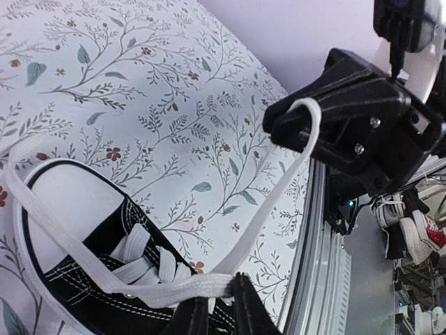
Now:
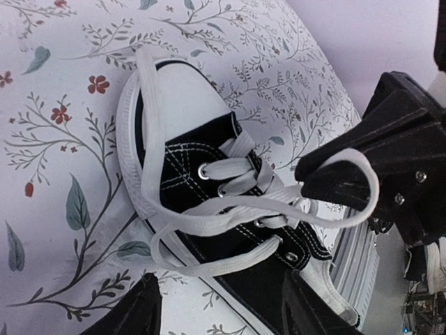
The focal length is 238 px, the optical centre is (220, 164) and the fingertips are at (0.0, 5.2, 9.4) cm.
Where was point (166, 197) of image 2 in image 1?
[77, 310]
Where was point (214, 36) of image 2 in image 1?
[114, 88]
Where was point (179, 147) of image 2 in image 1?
[71, 267]
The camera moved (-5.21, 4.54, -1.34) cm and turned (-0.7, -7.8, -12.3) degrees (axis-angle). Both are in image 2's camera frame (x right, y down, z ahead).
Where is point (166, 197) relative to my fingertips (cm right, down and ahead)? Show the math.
Same point in image 1: (77, 310)
Lens distortion: too large to triangulate
Depth by eye ≈ 12.4 cm
Right of the camera = (x - centre x) * depth / focal length = (166 - 220) * 12.4 / 238 = -2.8 cm
Down from the camera = (y - centre y) * depth / focal length = (197 - 164) * 12.4 / 238 = 1.7 cm
Offset = (right, down, depth) - fingertips = (-2.8, 1.7, 12.4) - (0.0, 5.2, 9.4) = (-2.8, -3.5, 3.0) cm
Is that point where the fingertips would close? no
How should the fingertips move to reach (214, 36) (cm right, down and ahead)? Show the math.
Same point in image 1: (114, 88)
Lens distortion: too large to triangulate
Depth by eye ≈ 24.3 cm
Right of the camera ≈ -0.7 cm
Down from the camera ≈ -14.4 cm
Offset = (right, down, depth) - fingertips = (-0.7, -14.4, 24.3) - (0.0, 5.2, 9.4) = (-0.7, -19.6, 14.9) cm
Is that point where the fingertips would close? no
